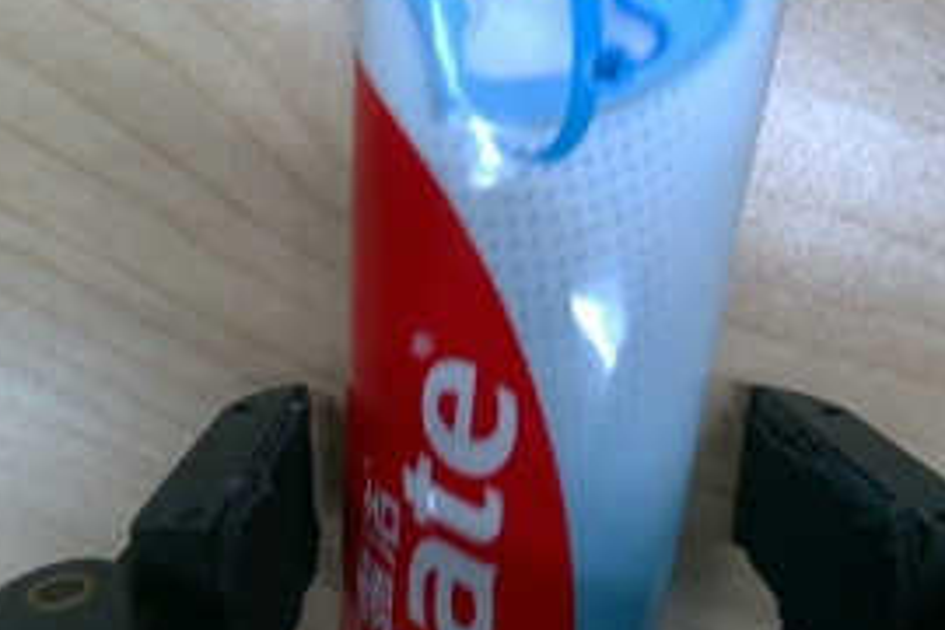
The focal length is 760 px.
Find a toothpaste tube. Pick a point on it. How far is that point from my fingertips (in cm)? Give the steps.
Where the fingertips would meet: at (520, 439), depth ~ 11.2 cm
Toothpaste tube: at (561, 89), depth ~ 6.1 cm
Forward = object depth - fingertip depth = 6.1 - 11.2 = -5.1 cm
Right of the fingertips ~ -0.1 cm
Down from the fingertips ~ -3.1 cm
Total distance = sqrt(forward**2 + right**2 + down**2) = sqrt((-5.1)**2 + (-0.1)**2 + (-3.1)**2) = 6.0 cm
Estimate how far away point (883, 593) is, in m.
0.07
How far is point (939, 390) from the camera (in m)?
0.10
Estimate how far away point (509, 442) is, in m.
0.07
